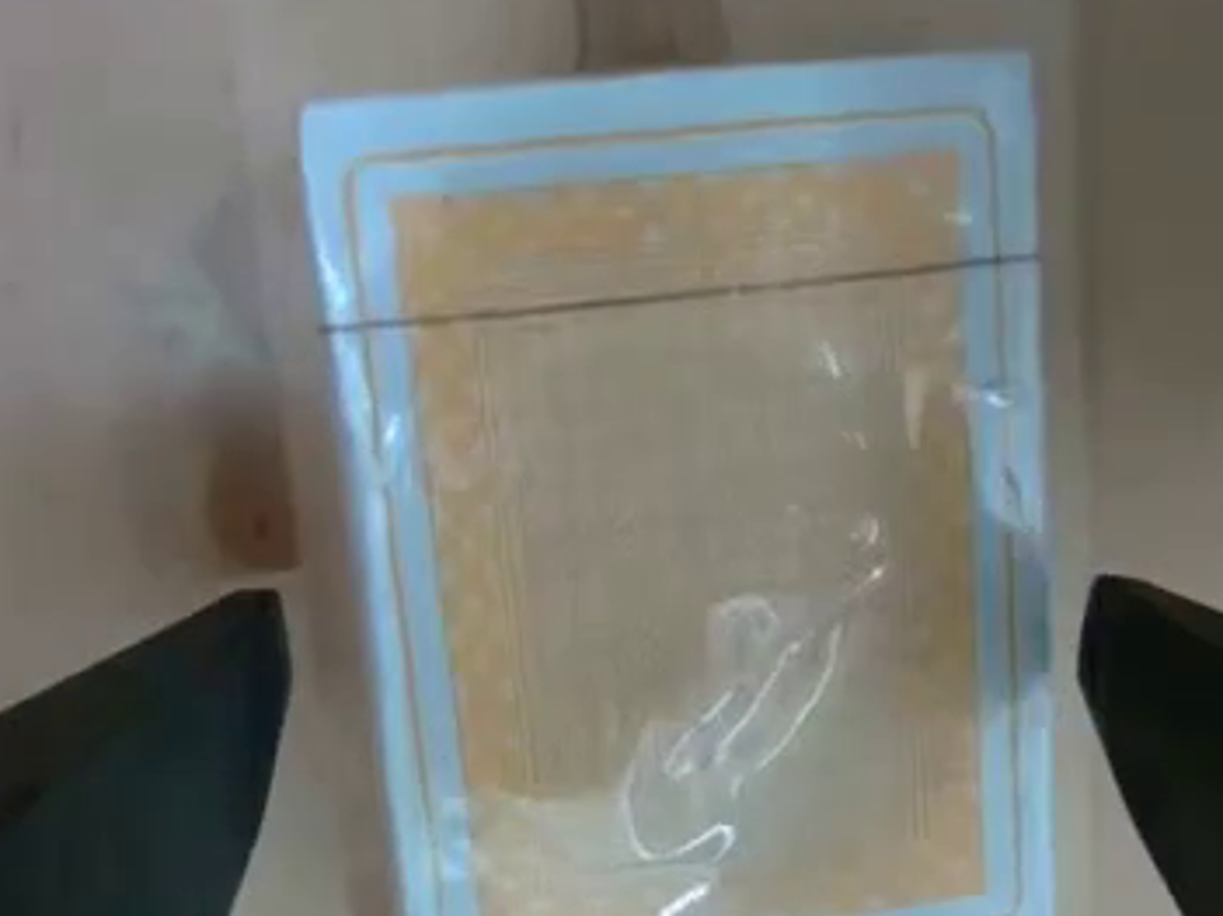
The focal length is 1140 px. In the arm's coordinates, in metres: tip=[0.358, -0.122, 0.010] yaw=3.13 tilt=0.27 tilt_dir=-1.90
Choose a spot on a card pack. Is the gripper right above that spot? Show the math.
Card pack: at (684, 517)
Spot straight below the gripper: (712, 649)
Offset right in the image ≈ -0.003 m
Offset up in the image ≈ 0.013 m
Image right, in the arm's axes = (cos(yaw), sin(yaw)) = (cos(3.13), sin(3.13)) = (-1.000, 0.012)
Image up, in the arm's axes = (-sin(yaw), cos(yaw)) = (-0.012, -1.000)
Move = offset right × image right + offset up × image up = -0.003 × (-1.000, 0.012) + 0.013 × (-0.012, -1.000) = (0.003, -0.013) m
Target = tip + move = (0.358, -0.122) + (0.003, -0.013) = (0.361, -0.135) m
Length of the move = √(0.003² + (-0.013)²) = 0.013 m
Lined up (within 0.02 m)? 0.013 < 0.02, so yes
